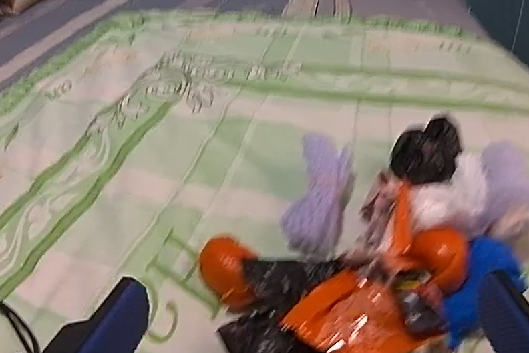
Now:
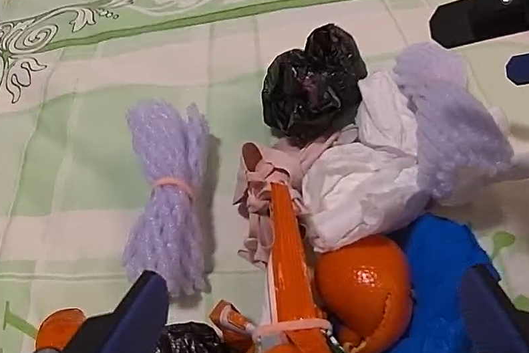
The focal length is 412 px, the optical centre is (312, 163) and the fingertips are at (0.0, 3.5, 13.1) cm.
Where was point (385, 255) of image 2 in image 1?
[456, 239]
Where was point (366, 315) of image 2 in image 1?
[439, 262]
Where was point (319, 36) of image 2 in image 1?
[435, 124]
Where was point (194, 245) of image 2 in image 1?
[331, 225]
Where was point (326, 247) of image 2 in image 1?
[421, 228]
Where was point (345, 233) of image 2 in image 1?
[433, 225]
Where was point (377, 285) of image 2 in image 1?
[449, 251]
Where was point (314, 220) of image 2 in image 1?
[418, 213]
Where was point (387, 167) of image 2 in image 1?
[465, 201]
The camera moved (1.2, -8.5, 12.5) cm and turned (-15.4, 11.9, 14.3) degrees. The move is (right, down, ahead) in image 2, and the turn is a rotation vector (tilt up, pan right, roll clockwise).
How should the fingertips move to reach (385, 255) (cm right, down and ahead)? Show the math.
In image 1: (456, 239)
Lens distortion: small
With the camera's turn undone = (456, 239) rotated by (15.4, -11.9, -14.3) degrees = (365, 102)
Shift in y = 102 − 255 = -153 px
Pixels from centre = 102 − 163 = -61 px
Depth = (focal length × move down − pixels from centre × move ahead) ÷ shift = (412 × (-8.5) − (-61) × 12.5) ÷ (-153) = (-3502 − (-762.5)) ÷ (-153) = -2739.5 ÷ (-153) = 17.9 cm
Right of the camera ≈ 3.3 cm
Down from the camera ≈ 4.1 cm
From the fingertips = (right, down, depth) − fingertips = (3.3, 4.1, 17.9) − (0.0, 3.5, 13.1) = (3.3, 0.6, 4.8) cm
Would the fingertips close on that exact spot? no
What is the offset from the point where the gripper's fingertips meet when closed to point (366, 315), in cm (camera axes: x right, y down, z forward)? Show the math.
In image 1: (439, 262)
Lens distortion: small
With the camera's turn undone = (439, 262) rotated by (15.4, -11.9, -14.3) degrees = (354, 127)
Shift in y = 127 − 315 = -188 px
Pixels from centre = 127 − 163 = -36 px
Depth = (focal length × move down − pixels from centre × move ahead) ÷ shift = (412 × (-8.5) − (-36) × 12.5) ÷ (-188) = (-3502 − (-450)) ÷ (-188) = -3052 ÷ (-188) = 16.2 cm
Right of the camera ≈ 2.3 cm
Down from the camera ≈ 6.3 cm
From the fingertips = (right, down, depth) − fingertips = (2.3, 6.3, 16.2) − (0.0, 3.5, 13.1) = (2.3, 2.8, 3.1) cm
Would the fingertips close on that exact spot? no
